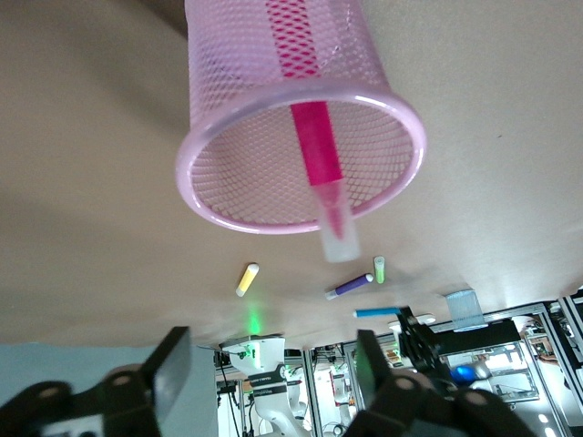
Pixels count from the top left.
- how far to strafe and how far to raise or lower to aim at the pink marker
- Right by 0.010 metres, then up by 0.123 metres
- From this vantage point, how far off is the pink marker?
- 0.105 metres
